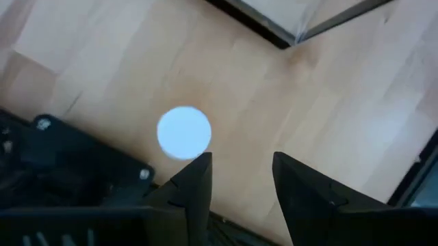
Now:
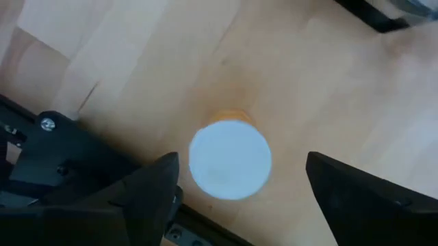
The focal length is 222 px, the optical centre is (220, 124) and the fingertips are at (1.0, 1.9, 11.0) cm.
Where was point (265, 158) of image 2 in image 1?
[207, 132]
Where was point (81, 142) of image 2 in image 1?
[71, 137]
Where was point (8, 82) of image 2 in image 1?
[3, 95]
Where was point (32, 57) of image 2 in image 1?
[25, 74]
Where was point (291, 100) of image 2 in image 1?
[228, 97]
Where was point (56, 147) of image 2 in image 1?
[49, 143]
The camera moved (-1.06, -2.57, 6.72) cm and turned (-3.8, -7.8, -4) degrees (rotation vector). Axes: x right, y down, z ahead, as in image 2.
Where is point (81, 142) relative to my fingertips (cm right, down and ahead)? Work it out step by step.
Match in image 1: (71, 137)
Lens distortion: small
Without the rotation = (71, 137) rotated by (3.8, 7.8, 4) degrees = (111, 113)
Shift in x = 111 - 81 = 30 px
Pixels from centre = 111 - 220 = -109 px
Depth = (focal length * move right - pixels from centre * move ahead) / shift = (222 * (-1.06) - (-109) * 6.72) / 30 = (-235.32 - (-732.48)) / 30 = 497.16 / 30 = 16.6 cm
Right of the camera: about -10.6 cm
Down from the camera: about 1.3 cm
From the fingertips = (right, down, depth) - fingertips = (-10.6, 1.3, 16.6) - (1.0, 1.9, 11.0) = (-11.6, -0.6, 5.6) cm
Between the fingers? no
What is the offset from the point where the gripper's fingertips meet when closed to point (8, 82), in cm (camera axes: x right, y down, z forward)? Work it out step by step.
Match in image 1: (3, 95)
Lens distortion: small
Without the rotation = (3, 95) rotated by (3.8, 7.8, 4) degrees = (56, 71)
Shift in x = 56 - 8 = 48 px
Pixels from centre = 56 - 220 = -164 px
Depth = (focal length * move right - pixels from centre * move ahead) / shift = (222 * (-1.06) - (-164) * 6.72) / 48 = (-235.32 - (-1102.08)) / 48 = 866.76 / 48 = 18.1 cm
Right of the camera: about -17.5 cm
Down from the camera: about -3.5 cm
From the fingertips = (right, down, depth) - fingertips = (-17.5, -3.5, 18.1) - (1.0, 1.9, 11.0) = (-18.5, -5.4, 7.1) cm
Between the fingers? no
